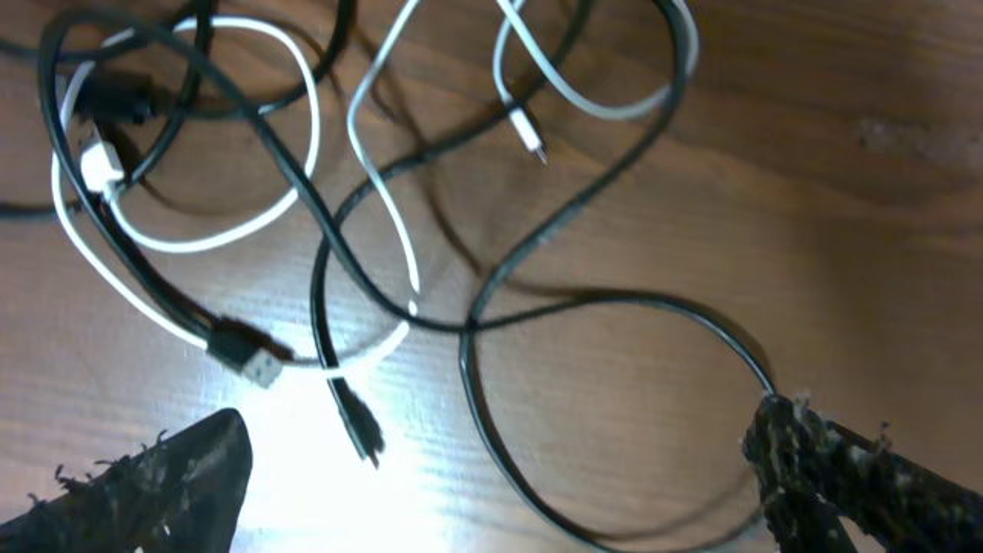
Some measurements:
I need to move sideways to line up with the small plug at (519, 117), and the move is 1.3 cm to the right.
Measured along the approach axis, the fingertips are short of the small plug at (519, 117) by 14.9 cm.
